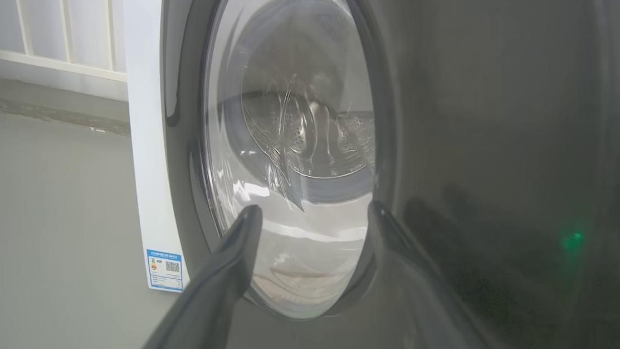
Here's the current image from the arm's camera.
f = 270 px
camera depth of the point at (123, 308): 56.9 cm
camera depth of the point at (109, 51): 124.3 cm
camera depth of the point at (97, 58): 125.9 cm
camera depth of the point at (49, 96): 131.5 cm
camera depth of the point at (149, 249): 54.5 cm
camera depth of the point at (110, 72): 128.9 cm
